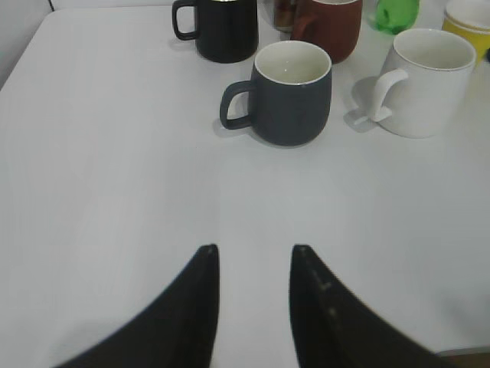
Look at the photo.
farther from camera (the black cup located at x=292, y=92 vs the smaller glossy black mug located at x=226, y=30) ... the smaller glossy black mug
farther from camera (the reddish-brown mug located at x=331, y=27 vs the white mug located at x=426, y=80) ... the reddish-brown mug
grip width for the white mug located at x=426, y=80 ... 3.4 in
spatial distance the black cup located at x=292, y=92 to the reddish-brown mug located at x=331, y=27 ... 6.8 in
